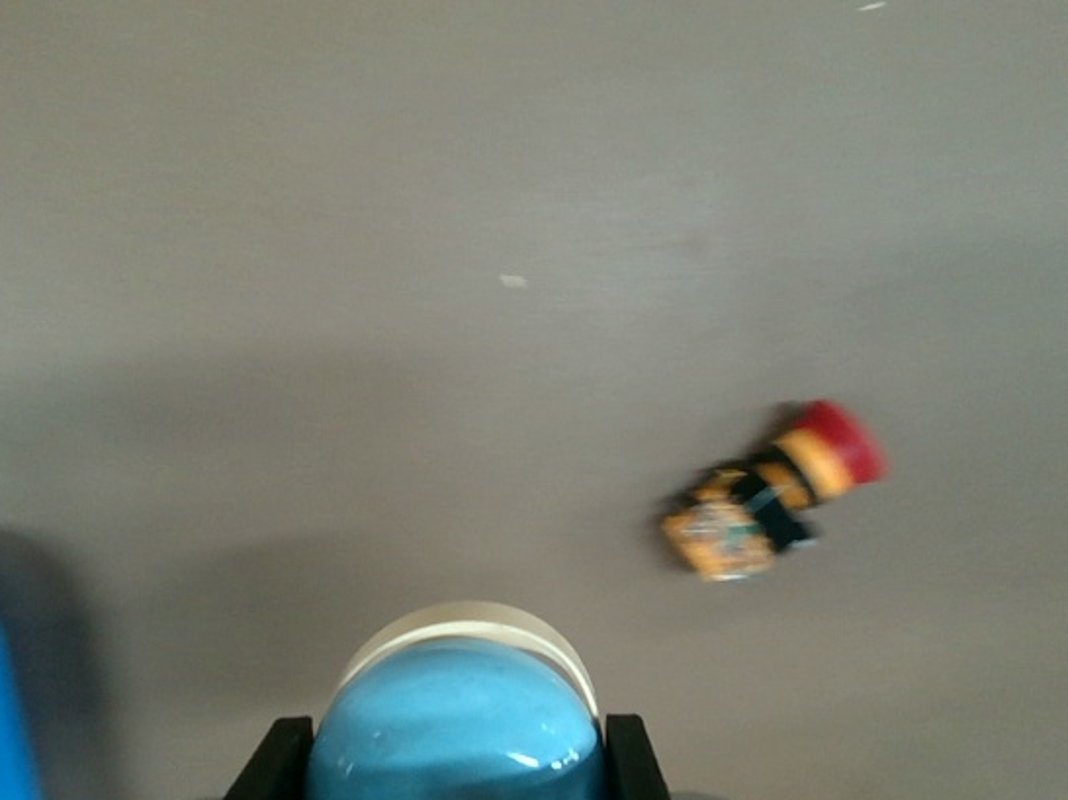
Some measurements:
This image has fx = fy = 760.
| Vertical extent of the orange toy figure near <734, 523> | 3.1cm |
